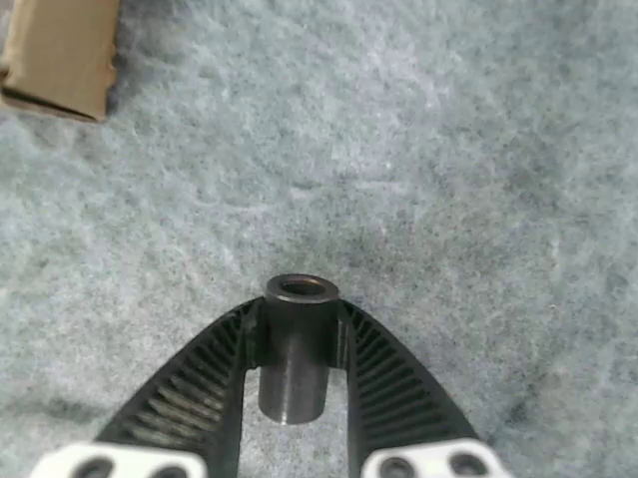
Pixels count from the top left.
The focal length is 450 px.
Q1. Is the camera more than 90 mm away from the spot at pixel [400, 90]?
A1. Yes.

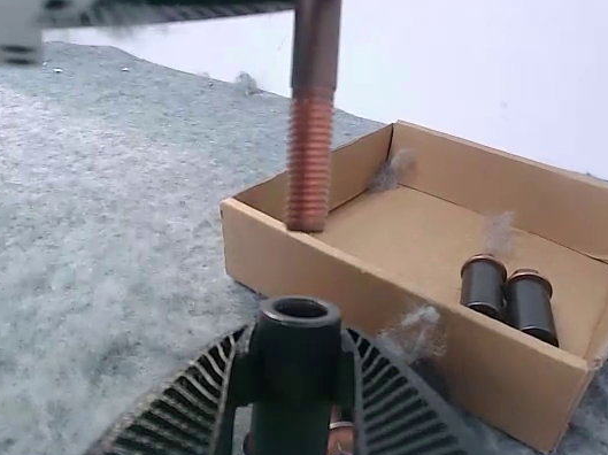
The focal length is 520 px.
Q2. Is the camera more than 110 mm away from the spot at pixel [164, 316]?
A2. Yes.

